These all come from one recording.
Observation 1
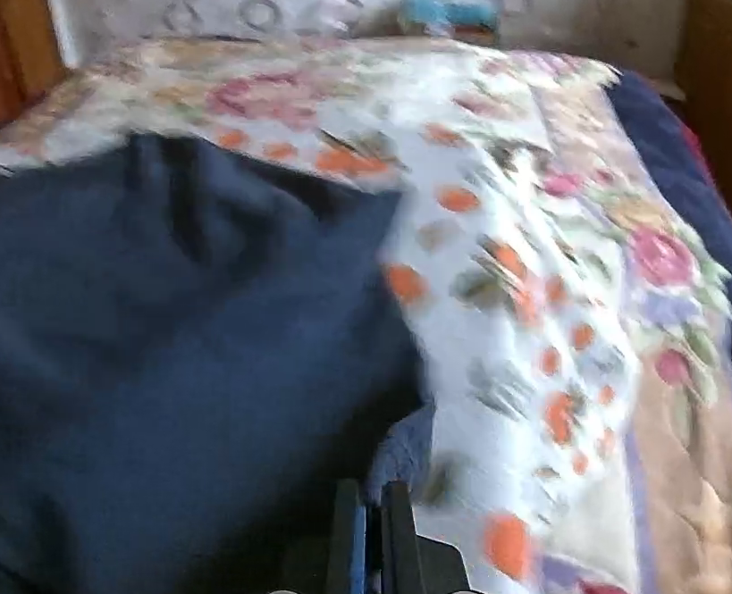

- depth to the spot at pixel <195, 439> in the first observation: 16.2cm
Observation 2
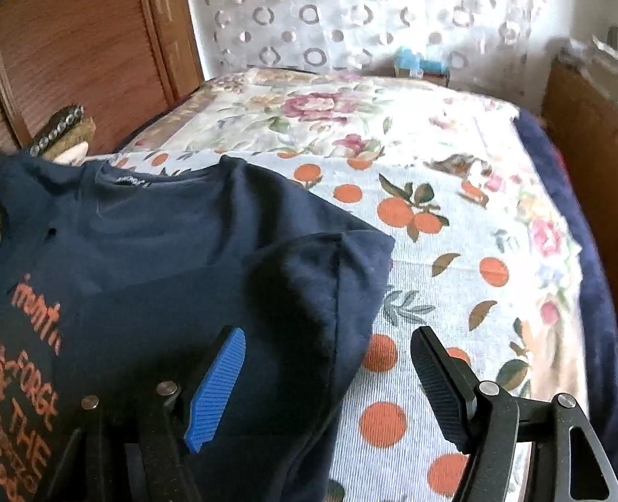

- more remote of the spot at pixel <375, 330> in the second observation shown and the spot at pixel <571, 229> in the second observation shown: the spot at pixel <571, 229> in the second observation shown
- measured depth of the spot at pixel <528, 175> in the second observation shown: 55.1cm
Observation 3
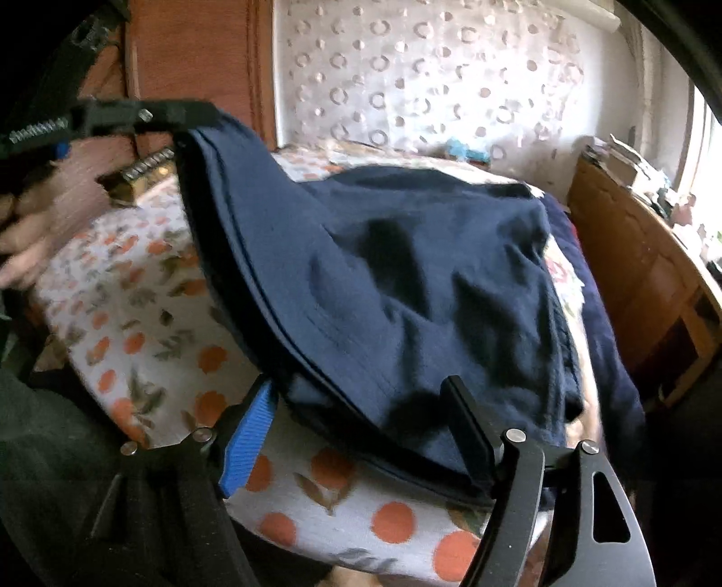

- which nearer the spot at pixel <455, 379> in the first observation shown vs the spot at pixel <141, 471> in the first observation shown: the spot at pixel <141, 471> in the first observation shown
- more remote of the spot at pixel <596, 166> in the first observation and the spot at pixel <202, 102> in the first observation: the spot at pixel <202, 102> in the first observation
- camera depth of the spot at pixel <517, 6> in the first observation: 172.6cm
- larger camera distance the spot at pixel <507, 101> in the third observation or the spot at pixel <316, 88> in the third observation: the spot at pixel <316, 88> in the third observation
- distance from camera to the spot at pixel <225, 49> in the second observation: 165.5cm
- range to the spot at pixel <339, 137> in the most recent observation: 196.6cm
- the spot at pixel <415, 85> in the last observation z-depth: 149.9cm
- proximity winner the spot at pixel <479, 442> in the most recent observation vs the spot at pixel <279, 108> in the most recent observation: the spot at pixel <479, 442> in the most recent observation
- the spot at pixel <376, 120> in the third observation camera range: 178.3cm
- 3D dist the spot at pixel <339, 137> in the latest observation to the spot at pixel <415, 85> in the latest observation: 74.9cm
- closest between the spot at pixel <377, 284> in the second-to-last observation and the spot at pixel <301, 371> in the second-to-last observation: the spot at pixel <301, 371> in the second-to-last observation
